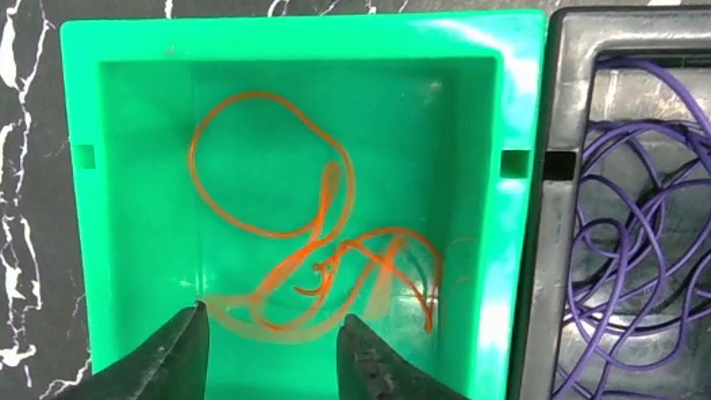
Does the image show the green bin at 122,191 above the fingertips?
Yes.
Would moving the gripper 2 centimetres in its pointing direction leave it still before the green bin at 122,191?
yes
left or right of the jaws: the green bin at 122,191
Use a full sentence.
To bring the tool in line with the green bin at 122,191, nudge it left.
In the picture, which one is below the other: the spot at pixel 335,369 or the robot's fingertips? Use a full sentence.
In the picture, the spot at pixel 335,369 is below the robot's fingertips.
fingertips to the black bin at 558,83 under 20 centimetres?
yes
